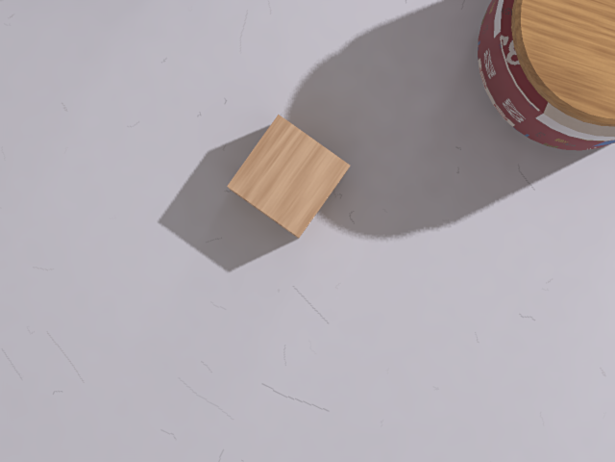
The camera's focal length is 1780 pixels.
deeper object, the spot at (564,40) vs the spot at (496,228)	The spot at (496,228)
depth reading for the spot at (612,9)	70 cm
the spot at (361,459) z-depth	81 cm
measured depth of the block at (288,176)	77 cm
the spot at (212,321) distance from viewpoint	81 cm
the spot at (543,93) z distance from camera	71 cm
